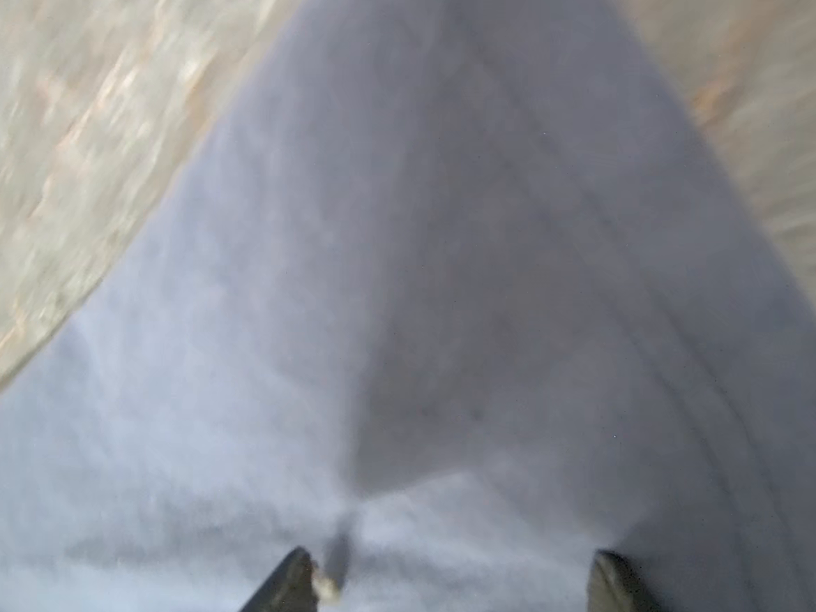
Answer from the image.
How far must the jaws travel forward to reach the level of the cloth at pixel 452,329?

0.023 meters

